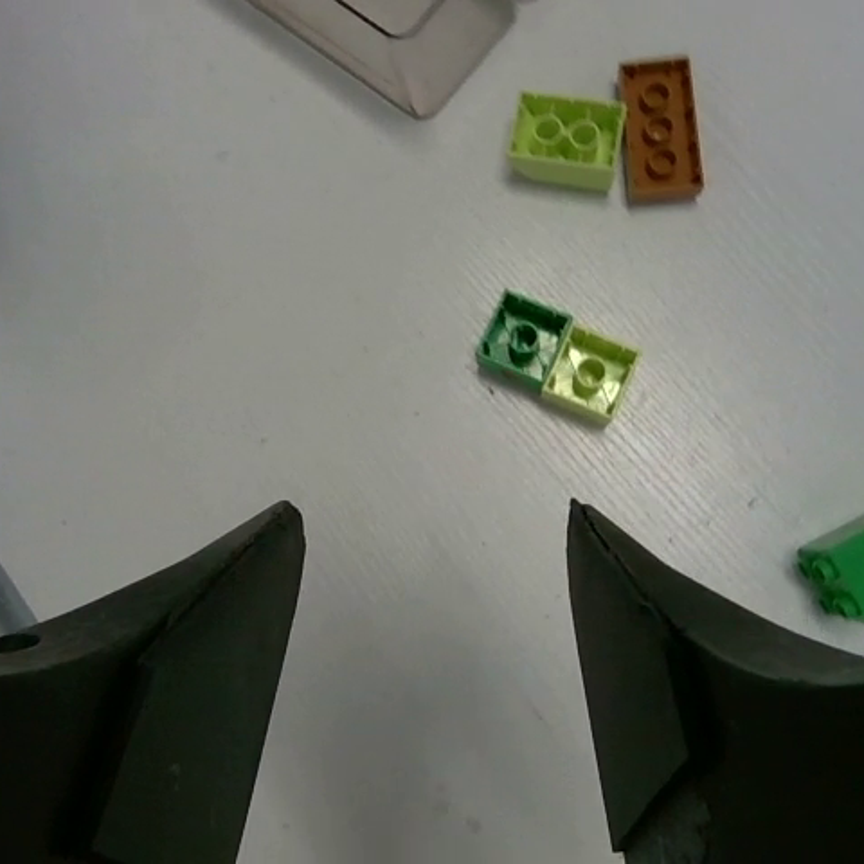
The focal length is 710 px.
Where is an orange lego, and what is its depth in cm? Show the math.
Position in the image: (665, 161)
Edges: (625, 133), (696, 126)
Span in the image = sqrt((696 - 625)**2 + (133 - 126)**2) = 71 px
True span ~ 3.2 cm
Distance = focal length * true span / span in the image = 710 * 3.2 / 71 = 32.0 cm
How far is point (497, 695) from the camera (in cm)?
30.1
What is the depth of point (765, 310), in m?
0.311
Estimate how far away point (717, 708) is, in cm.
6.6
